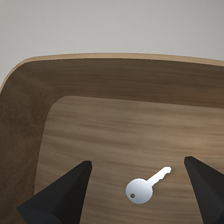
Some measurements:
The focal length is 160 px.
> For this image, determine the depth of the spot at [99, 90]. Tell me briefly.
I'd say 5.9 inches.
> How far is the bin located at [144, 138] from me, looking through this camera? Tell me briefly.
5.8 inches.
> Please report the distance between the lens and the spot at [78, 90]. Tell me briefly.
Somewhere near 6.4 inches.
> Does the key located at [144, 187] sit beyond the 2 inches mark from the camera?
yes
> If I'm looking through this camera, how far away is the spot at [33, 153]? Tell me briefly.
Maybe 6.3 inches.
